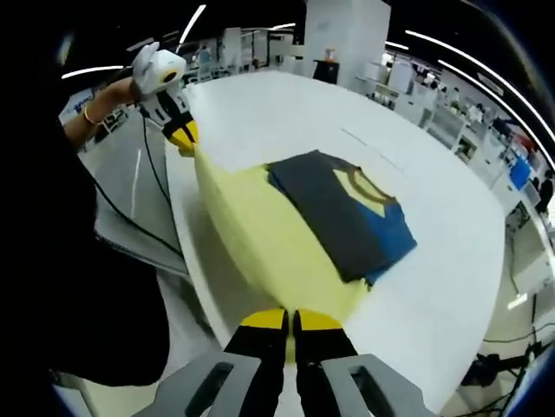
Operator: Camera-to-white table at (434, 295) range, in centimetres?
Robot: 24
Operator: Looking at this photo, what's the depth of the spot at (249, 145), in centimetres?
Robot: 47
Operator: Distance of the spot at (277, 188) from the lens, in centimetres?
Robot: 35
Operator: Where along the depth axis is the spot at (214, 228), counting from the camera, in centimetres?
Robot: 31
